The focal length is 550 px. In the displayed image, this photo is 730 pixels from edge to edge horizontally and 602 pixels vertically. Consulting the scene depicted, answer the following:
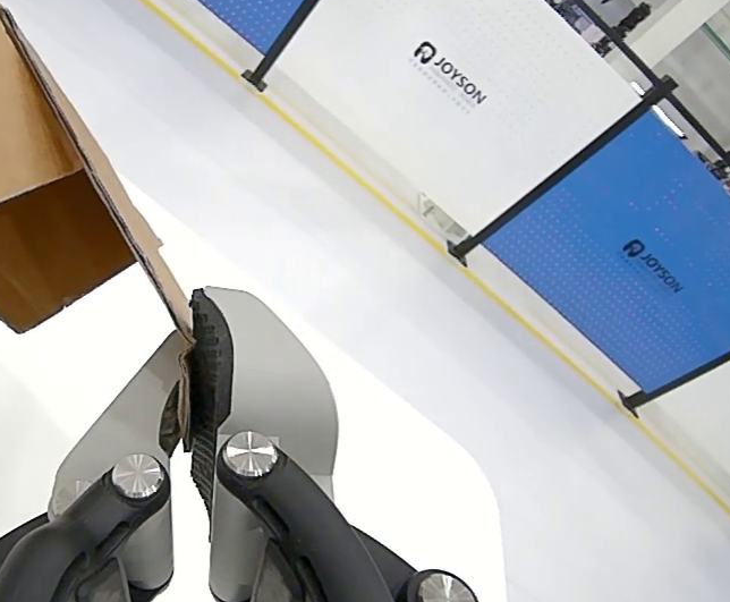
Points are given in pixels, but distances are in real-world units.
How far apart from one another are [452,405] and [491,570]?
1646 mm

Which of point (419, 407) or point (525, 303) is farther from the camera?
point (525, 303)

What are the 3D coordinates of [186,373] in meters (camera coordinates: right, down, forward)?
(-0.040, 0.016, 0.113)

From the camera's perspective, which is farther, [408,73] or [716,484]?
[716,484]

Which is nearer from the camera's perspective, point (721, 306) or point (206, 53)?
point (206, 53)

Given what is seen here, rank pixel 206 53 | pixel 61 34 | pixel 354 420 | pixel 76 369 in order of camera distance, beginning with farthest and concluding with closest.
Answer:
pixel 206 53
pixel 61 34
pixel 354 420
pixel 76 369

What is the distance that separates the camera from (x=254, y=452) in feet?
0.284

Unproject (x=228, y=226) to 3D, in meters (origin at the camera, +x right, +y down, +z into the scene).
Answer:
(-0.469, -0.238, 1.771)

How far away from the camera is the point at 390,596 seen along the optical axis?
73 mm

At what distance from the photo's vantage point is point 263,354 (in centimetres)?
11.0

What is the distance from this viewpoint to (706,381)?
3497 millimetres

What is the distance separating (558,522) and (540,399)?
659 mm

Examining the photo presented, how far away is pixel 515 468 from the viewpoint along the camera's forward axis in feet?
7.021

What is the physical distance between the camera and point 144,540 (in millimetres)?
79

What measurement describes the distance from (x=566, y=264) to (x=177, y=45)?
2.250 metres

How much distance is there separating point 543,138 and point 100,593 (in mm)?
2966

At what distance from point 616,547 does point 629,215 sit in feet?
5.047

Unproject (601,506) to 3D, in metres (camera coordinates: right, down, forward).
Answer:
(0.937, 0.852, 2.489)

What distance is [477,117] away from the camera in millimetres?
2764

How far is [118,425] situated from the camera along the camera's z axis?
0.311ft

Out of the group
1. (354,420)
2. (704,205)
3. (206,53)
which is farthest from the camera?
(704,205)

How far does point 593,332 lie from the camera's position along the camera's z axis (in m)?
3.402

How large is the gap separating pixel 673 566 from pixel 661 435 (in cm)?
117.4
